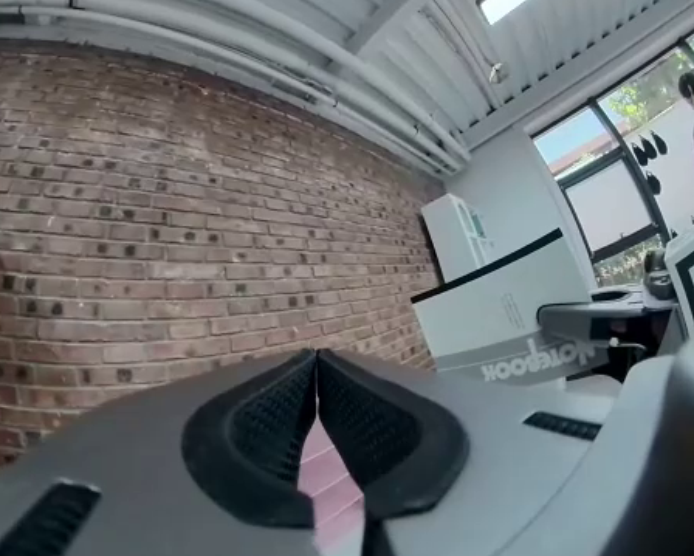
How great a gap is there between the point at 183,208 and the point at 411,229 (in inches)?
58.10

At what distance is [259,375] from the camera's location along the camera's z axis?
0.085 metres

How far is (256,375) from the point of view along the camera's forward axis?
8.5 cm

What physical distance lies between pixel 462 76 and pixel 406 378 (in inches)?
103.21

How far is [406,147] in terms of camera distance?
1887 mm

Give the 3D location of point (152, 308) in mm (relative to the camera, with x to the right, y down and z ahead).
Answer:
(-541, 111, 535)

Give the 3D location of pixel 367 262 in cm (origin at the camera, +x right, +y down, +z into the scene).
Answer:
(11.1, -8.0, 124.2)

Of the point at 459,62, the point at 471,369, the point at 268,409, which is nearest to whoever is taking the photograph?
the point at 268,409

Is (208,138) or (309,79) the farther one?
(309,79)

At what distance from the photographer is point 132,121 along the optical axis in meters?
0.529

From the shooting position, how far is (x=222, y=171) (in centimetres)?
77.7

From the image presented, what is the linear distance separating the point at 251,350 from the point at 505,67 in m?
2.481

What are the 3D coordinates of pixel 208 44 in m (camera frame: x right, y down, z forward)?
(-0.624, -1.079, 0.629)

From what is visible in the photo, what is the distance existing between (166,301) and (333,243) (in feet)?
2.449

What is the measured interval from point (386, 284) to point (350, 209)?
1.502ft

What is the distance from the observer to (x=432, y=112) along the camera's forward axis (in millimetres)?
1968

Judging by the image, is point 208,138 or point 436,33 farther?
point 436,33

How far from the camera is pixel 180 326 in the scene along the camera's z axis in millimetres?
583

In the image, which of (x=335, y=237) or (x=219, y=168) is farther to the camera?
(x=335, y=237)

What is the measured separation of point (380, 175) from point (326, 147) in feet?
1.690

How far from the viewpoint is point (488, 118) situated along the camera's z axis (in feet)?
7.113

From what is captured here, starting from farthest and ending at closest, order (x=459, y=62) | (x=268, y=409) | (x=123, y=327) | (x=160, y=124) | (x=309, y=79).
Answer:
(x=459, y=62)
(x=309, y=79)
(x=160, y=124)
(x=123, y=327)
(x=268, y=409)

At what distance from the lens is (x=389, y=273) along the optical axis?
4.421 feet
